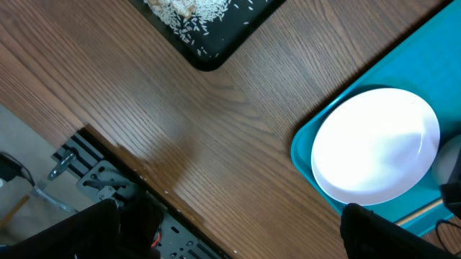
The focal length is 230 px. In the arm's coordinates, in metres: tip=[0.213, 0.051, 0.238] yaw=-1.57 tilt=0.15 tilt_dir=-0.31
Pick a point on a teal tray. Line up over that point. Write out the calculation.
Teal tray: at (418, 68)
Going straight down, the gripper lands at: (223, 99)
Offset right in the picture ≈ 0.272 m
Offset up in the picture ≈ 0.048 m
Picture right, in the arm's axes = (cos(yaw), sin(yaw)) = (cos(-1.57), sin(-1.57)) = (0.001, -1.000)
Picture up, in the arm's axes = (-sin(yaw), cos(yaw)) = (1.000, 0.001)
Move = offset right × picture right + offset up × picture up = 0.272 × (0.001, -1.000) + 0.048 × (1.000, 0.001) = (0.048, -0.272) m
New position = tip + move = (0.213, 0.051) + (0.048, -0.272) = (0.261, -0.221) m
Distance to move = √(0.048² + (-0.272)²) = 0.276 m
Lined up before the move (within 0.02 m)? 0.276 ≥ 0.02, so no
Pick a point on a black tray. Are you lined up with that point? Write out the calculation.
Black tray: at (229, 32)
Going straight down, the gripper lands at: (223, 99)
Offset right in the picture ≈ 0.007 m
Offset up in the picture ≈ 0.088 m
Picture right, in the arm's axes = (cos(yaw), sin(yaw)) = (cos(-1.57), sin(-1.57)) = (0.001, -1.000)
Picture up, in the arm's axes = (-sin(yaw), cos(yaw)) = (1.000, 0.001)
Move = offset right × picture right + offset up × picture up = 0.007 × (0.001, -1.000) + 0.088 × (1.000, 0.001) = (0.088, -0.007) m
New position = tip + move = (0.213, 0.051) + (0.088, -0.007) = (0.301, 0.044) m
Distance to move = √(0.088² + (-0.007)²) = 0.088 m
Lined up (within 0.02 m)? 0.088 ≥ 0.02, so no
